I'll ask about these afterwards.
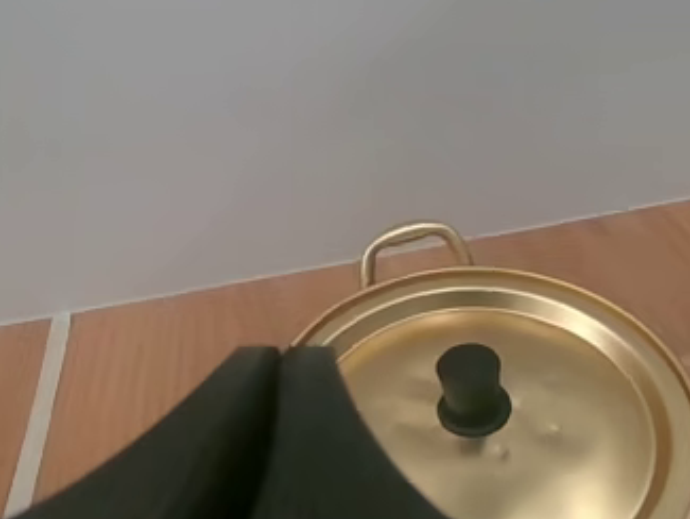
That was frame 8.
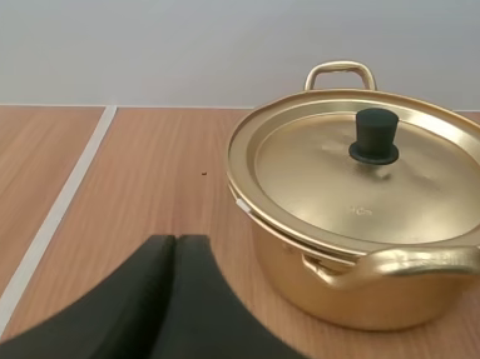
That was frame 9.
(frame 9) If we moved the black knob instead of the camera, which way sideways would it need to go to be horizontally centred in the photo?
left
